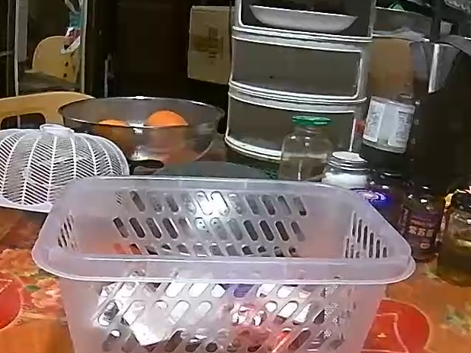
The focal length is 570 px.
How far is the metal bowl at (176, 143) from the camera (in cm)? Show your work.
True span ≈ 27.1 cm
Edges: (64, 124), (216, 135)
Apparent span = √((216 - 64)² + (135 - 124)²) = 152 px
Depth = focal length × true span / apparent span = 570 × 27.1 / 152 = 101.6 cm
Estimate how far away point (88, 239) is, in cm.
54.2
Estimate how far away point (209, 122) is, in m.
1.006
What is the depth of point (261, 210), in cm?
57.0
